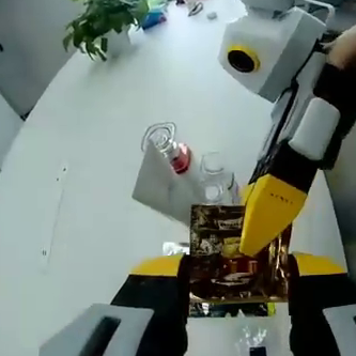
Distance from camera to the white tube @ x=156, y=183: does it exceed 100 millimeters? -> yes
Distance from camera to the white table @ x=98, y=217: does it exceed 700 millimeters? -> no
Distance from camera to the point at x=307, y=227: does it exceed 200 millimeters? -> yes
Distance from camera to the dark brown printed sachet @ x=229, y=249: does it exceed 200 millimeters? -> no
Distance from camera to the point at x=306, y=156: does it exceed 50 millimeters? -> yes
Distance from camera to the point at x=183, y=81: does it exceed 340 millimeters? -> yes
